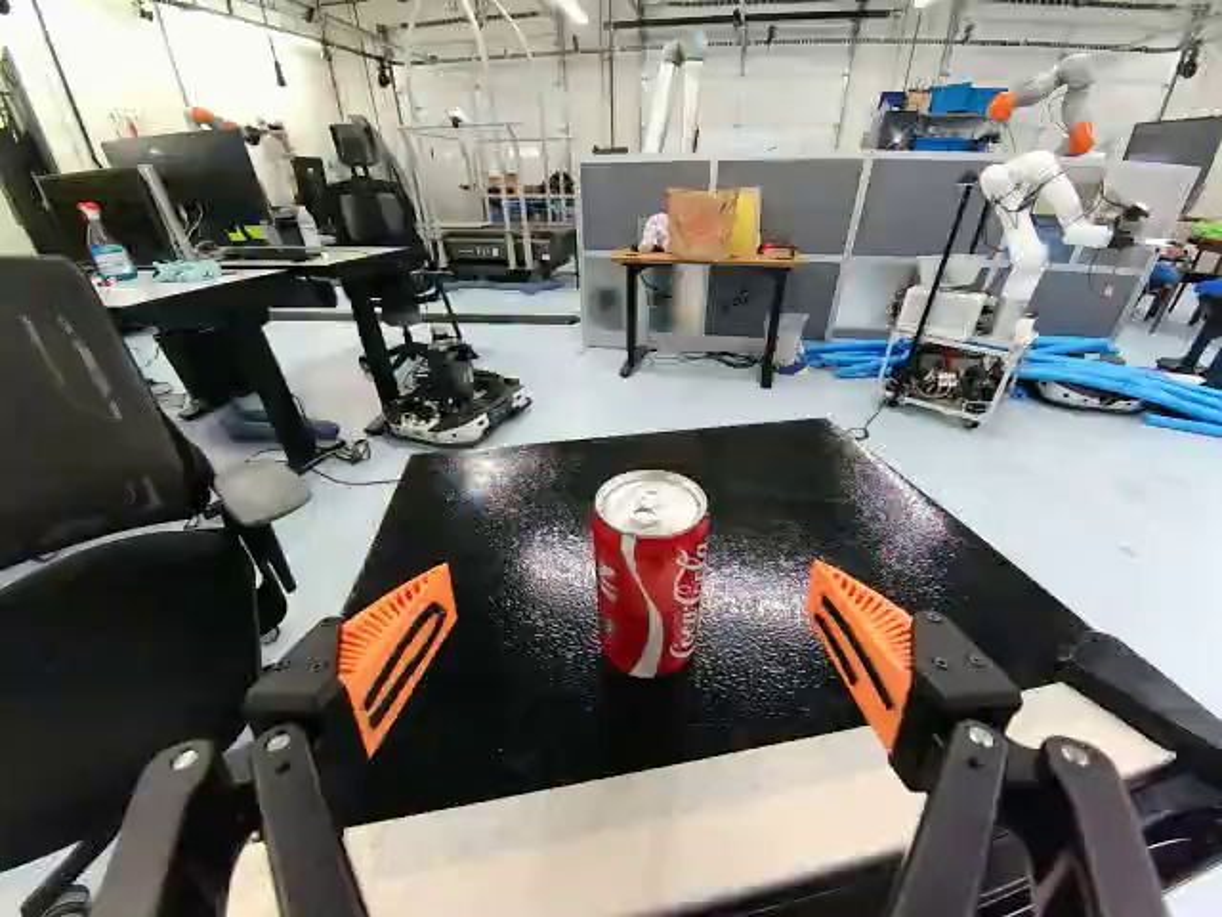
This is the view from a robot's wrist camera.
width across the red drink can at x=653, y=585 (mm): 50
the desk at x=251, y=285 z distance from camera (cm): 147.2
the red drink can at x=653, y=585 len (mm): 111
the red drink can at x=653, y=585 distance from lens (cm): 21.1
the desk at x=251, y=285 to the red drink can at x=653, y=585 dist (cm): 189.8
